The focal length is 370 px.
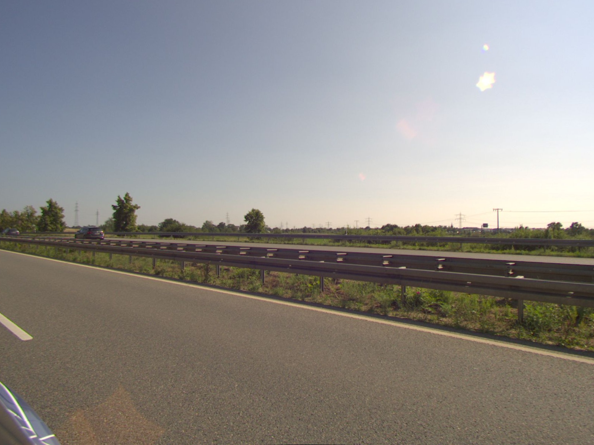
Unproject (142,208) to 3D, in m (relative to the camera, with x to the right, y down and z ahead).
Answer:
(-24.44, -2.12, 59.78)

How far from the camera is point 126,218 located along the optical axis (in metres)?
58.7

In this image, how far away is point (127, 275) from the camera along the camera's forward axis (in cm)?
1222

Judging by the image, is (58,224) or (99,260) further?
(58,224)

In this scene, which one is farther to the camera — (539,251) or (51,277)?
(539,251)

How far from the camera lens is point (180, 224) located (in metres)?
47.3

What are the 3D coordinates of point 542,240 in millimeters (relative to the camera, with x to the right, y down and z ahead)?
(11940, 856, 17614)

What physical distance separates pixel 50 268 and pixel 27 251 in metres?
12.3

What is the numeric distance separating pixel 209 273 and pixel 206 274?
1.40ft

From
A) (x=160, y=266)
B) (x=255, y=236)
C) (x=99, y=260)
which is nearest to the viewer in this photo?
(x=160, y=266)

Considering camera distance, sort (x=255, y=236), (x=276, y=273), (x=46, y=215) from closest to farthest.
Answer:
1. (x=276, y=273)
2. (x=255, y=236)
3. (x=46, y=215)

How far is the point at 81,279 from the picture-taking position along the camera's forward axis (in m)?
11.2

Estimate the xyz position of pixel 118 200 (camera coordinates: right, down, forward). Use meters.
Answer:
(-27.87, -3.28, 58.92)

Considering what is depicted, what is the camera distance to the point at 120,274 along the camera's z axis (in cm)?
1229

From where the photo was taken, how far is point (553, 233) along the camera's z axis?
69.6 feet

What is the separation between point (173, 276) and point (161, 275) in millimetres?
736

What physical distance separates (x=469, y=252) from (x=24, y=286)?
62.5 feet

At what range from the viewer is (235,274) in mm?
11368

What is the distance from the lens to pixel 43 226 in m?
76.5

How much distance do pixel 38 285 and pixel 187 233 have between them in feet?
123

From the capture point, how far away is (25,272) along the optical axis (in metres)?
13.0

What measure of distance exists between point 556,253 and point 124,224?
186ft

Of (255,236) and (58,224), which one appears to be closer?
(255,236)
